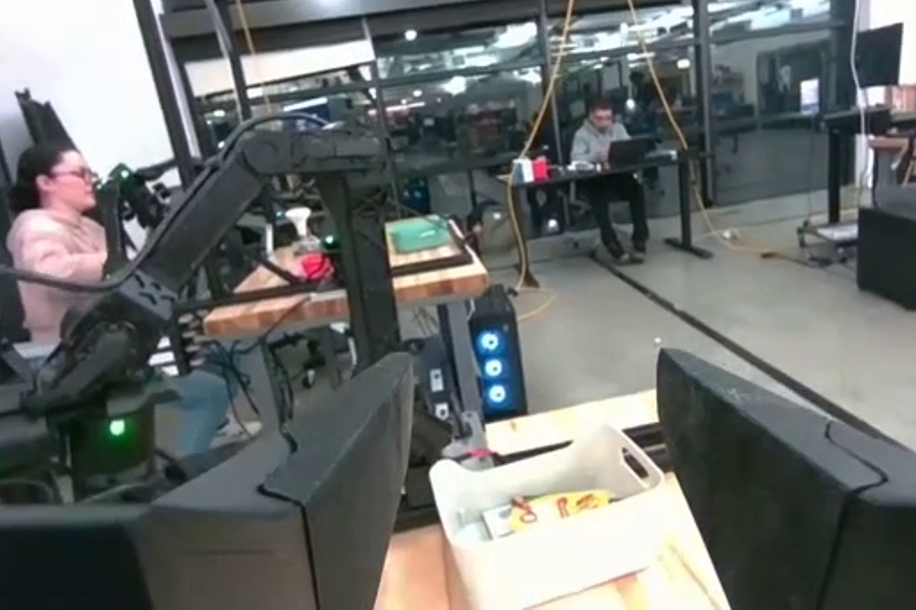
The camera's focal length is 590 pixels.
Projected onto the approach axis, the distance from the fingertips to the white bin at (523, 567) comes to 10.3 inches.
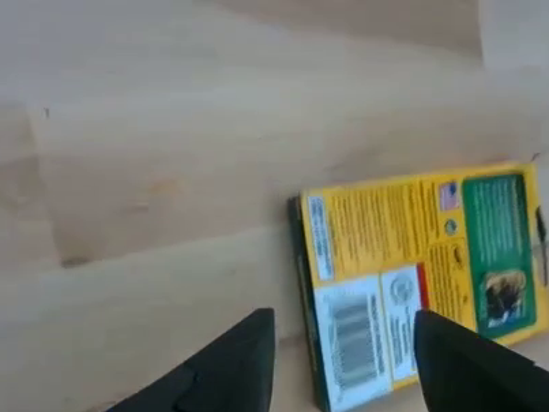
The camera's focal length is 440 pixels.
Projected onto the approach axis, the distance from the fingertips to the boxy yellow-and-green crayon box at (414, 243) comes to 1.8 inches.
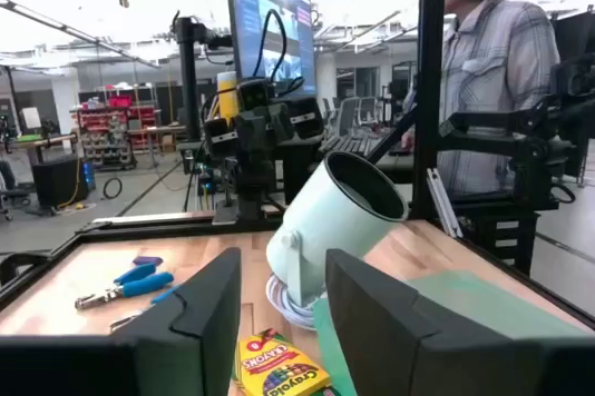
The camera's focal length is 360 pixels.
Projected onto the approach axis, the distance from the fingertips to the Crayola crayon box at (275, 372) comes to 6.5 inches.
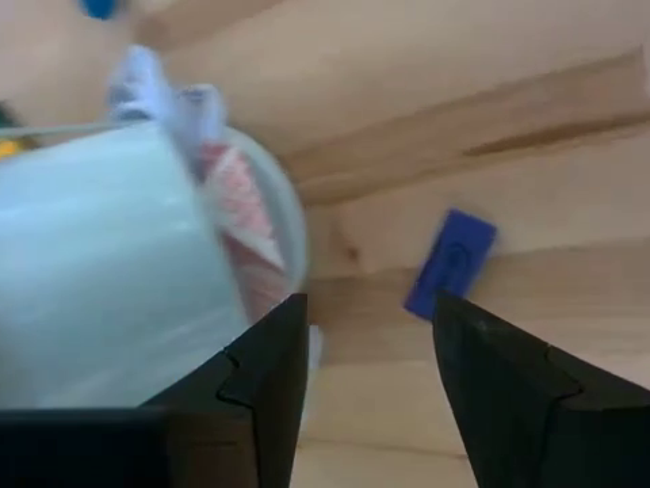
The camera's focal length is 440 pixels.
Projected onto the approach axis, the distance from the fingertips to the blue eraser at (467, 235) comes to 2.3 inches.
